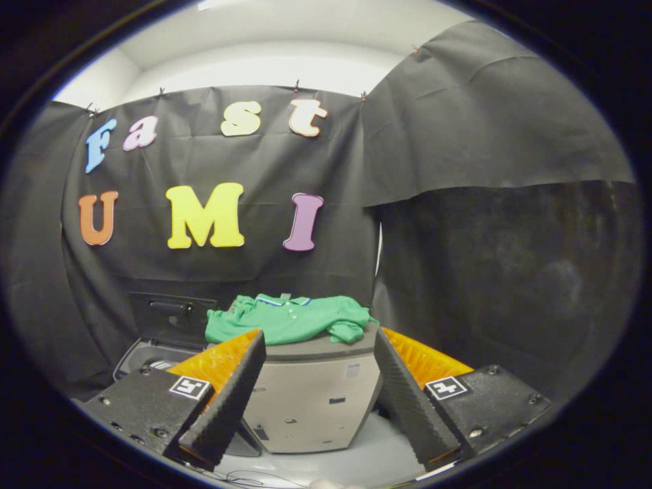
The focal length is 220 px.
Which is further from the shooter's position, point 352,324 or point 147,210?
point 147,210

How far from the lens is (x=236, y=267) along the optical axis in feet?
3.05

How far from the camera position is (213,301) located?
2.000ft

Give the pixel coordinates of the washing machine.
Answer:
[145,358]

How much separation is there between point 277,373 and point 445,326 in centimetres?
55.0

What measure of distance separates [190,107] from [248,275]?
1.05 m

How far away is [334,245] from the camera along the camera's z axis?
3.400ft

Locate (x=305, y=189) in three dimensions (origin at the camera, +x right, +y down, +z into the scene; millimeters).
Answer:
(-96, -292, 987)

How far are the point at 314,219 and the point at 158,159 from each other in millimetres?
862

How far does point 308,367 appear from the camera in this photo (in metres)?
0.38

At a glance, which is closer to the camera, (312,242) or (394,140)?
(394,140)

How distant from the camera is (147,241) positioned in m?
0.77

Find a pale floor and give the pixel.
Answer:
[372,455]

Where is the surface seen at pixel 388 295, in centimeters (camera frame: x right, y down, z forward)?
(28.6, 26.3, 94.2)

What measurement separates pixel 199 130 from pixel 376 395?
136.5 centimetres

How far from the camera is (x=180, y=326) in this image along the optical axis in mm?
574

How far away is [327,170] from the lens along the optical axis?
996 mm

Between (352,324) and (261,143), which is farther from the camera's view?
(261,143)

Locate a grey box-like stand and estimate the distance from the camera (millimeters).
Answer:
[318, 400], 406 millimeters

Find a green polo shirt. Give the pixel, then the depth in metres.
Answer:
[291,319], 0.463 metres

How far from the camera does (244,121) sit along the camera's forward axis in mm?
835
